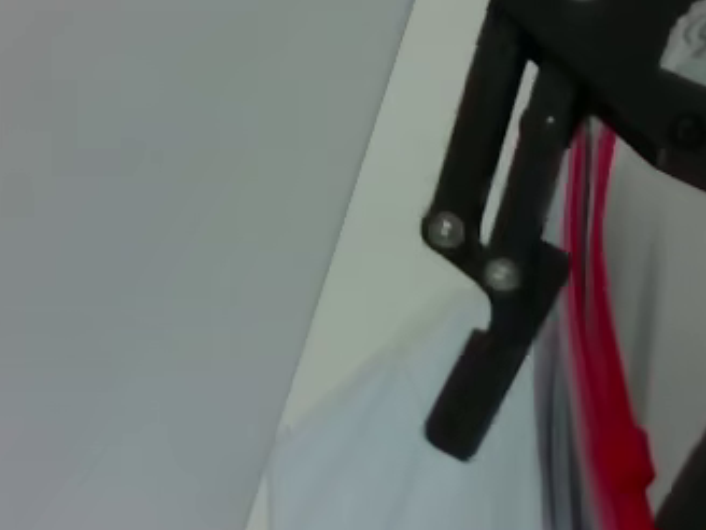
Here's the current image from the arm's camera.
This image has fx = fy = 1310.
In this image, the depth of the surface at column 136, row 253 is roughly 49 cm.
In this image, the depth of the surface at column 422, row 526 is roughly 41 cm.
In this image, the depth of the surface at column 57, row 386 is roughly 45 cm.
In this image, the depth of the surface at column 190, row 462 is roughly 48 cm.
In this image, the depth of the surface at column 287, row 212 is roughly 55 cm.
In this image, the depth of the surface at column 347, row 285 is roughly 53 cm.
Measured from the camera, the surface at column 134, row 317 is 48 cm away.
